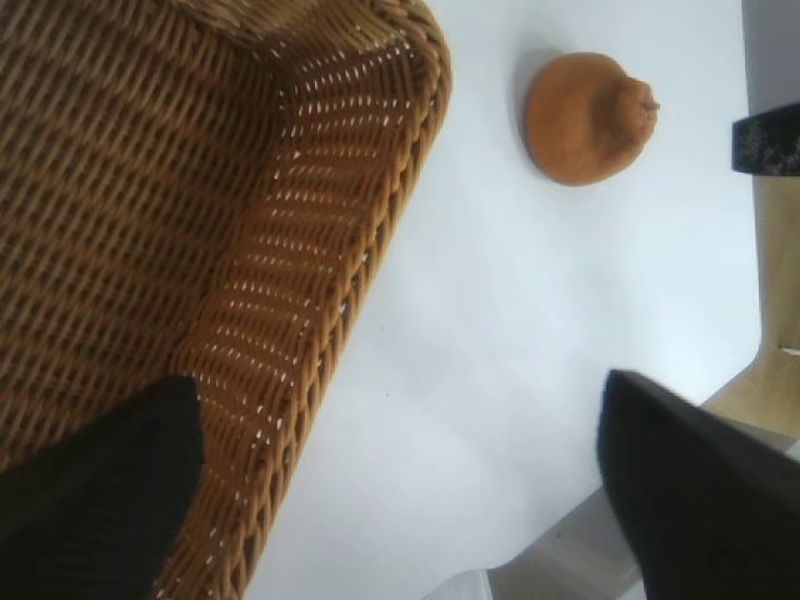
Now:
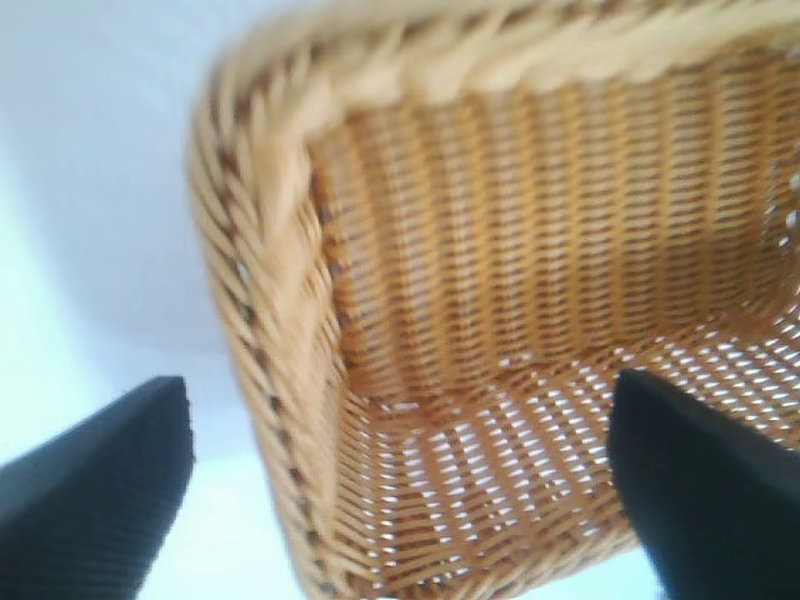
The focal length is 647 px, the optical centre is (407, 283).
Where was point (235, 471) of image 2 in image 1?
out of view
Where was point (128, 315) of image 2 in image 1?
out of view
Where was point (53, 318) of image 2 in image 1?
out of view
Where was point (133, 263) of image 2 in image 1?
out of view
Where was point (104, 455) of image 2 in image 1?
on the gripper
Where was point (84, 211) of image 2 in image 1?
out of view
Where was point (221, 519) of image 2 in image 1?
out of view
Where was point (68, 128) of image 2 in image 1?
out of view
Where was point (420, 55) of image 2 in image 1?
out of view
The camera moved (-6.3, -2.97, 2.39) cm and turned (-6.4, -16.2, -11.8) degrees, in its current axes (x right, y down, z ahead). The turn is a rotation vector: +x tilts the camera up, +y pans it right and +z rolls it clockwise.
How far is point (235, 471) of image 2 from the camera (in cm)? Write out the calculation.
In image 1: out of view, so can't triangulate
Estimated depth ≈ 29.7 cm
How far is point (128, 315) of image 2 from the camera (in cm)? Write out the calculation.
In image 1: out of view, so can't triangulate
Estimated depth ≈ 25.8 cm
